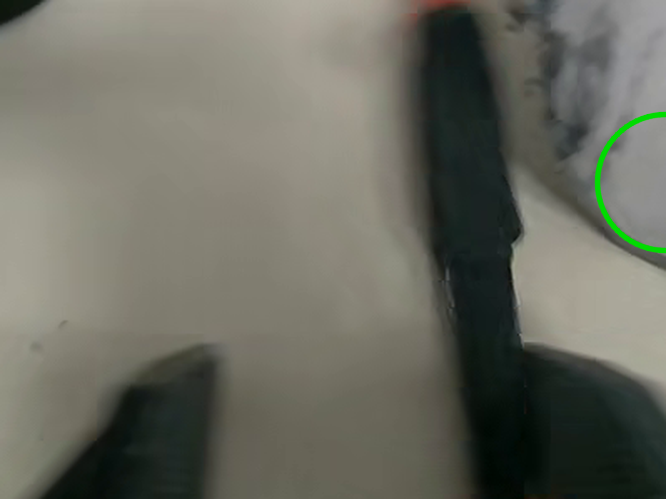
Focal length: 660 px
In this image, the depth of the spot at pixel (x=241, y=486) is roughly 9.1 centimetres.
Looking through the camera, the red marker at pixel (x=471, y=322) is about 10.0 centimetres away.
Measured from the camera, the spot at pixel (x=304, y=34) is 11.9 centimetres away.
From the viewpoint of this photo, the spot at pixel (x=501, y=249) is 10.3 centimetres away.
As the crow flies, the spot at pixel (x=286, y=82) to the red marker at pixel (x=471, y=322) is 5.1 centimetres.
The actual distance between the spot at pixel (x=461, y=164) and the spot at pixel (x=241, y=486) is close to 6.0 centimetres.
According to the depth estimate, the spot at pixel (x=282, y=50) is 11.8 centimetres from the camera.
